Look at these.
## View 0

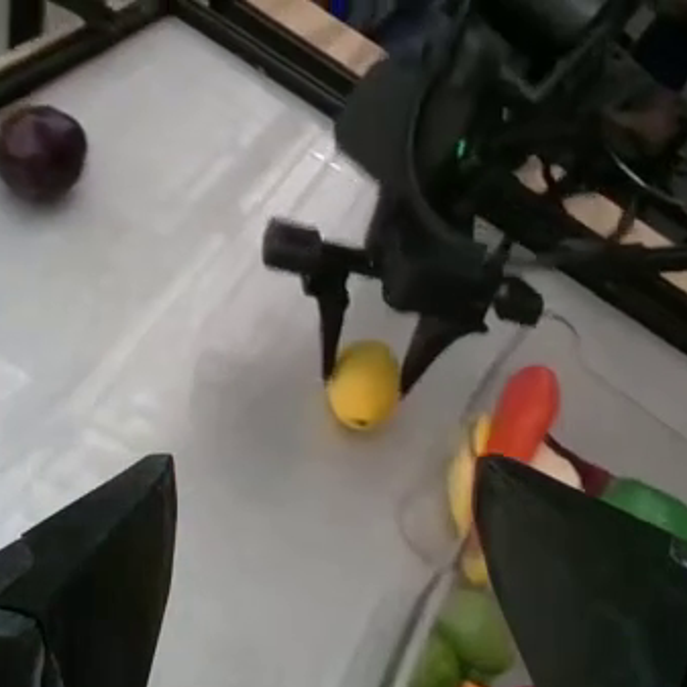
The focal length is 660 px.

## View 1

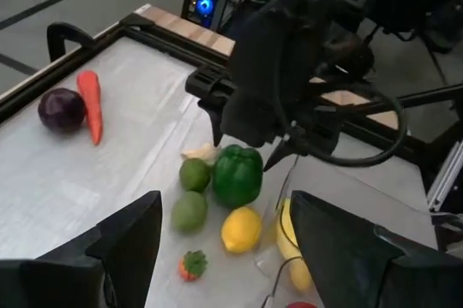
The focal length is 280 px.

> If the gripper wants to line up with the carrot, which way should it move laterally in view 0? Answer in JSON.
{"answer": "right"}
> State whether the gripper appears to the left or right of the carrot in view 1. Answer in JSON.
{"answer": "right"}
